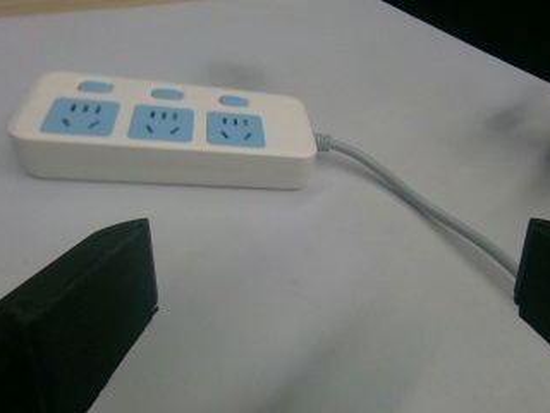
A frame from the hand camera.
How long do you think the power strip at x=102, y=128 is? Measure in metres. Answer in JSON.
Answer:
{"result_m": 0.166}
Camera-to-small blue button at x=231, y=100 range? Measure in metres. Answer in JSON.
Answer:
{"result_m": 0.247}
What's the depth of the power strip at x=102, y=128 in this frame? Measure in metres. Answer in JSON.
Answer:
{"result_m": 0.201}
